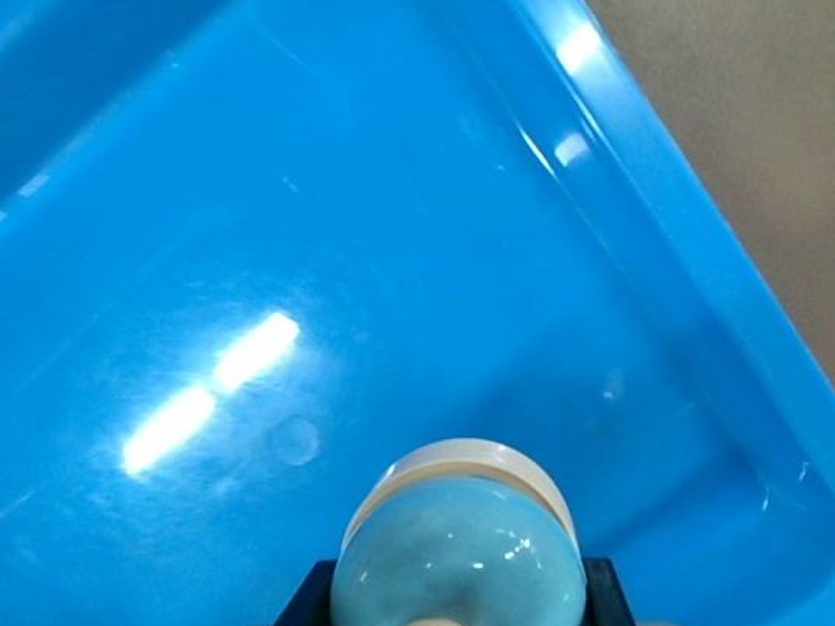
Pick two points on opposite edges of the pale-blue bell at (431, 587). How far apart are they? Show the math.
Real size: about 5.4 cm
Edges: (332, 587), (584, 587)
Size in the image = 584 - 332 = 252 px
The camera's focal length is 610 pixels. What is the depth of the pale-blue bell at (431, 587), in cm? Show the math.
Depth = focal length * real size / size in the image = 610 * 5.4 / 252 = 13.1 cm
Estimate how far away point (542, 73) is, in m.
0.14
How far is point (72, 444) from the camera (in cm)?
19.6
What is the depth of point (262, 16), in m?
0.17
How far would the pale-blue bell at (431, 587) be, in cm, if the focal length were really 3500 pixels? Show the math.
Depth = focal length * real size / size in the image = 3500 * 5.4 / 252 = 75.0 cm
